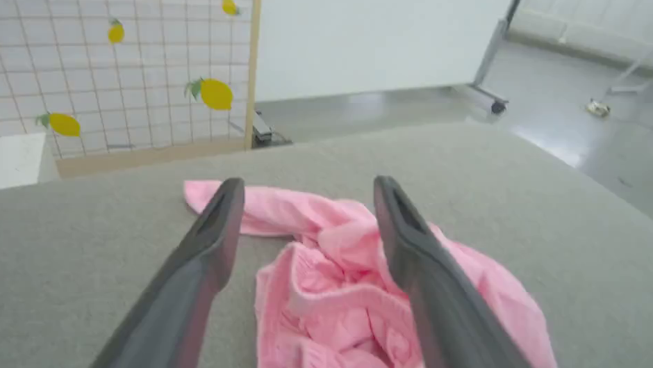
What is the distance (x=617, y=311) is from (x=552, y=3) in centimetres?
330.7

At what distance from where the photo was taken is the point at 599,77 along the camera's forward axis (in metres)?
2.588

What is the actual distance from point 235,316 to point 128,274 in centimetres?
8.4

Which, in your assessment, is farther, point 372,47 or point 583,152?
point 583,152

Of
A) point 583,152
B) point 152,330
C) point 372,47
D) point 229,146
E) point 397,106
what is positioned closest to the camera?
point 152,330

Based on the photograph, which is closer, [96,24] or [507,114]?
[96,24]

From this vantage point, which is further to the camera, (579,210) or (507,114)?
(507,114)

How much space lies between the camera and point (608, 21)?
2.736m

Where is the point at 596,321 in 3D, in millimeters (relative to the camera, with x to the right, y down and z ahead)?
(219, 111, 293)

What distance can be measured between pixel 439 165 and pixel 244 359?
0.329 meters

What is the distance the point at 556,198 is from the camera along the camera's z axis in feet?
1.435

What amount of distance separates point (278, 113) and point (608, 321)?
109.2cm

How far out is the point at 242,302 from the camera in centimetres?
23.5

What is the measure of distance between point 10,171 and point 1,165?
1.18 inches

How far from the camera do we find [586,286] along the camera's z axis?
1.053ft

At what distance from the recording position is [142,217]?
278 mm

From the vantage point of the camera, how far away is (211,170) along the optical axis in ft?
1.158

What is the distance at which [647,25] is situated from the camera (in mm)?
2671

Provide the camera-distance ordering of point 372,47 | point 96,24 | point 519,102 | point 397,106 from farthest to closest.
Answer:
1. point 519,102
2. point 397,106
3. point 372,47
4. point 96,24

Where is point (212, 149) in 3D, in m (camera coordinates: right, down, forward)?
(-0.316, -0.097, 0.900)

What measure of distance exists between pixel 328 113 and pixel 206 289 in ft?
4.156

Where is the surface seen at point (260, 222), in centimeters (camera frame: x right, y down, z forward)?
(-5.6, 3.1, 28.0)

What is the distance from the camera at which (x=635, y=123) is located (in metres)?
1.984
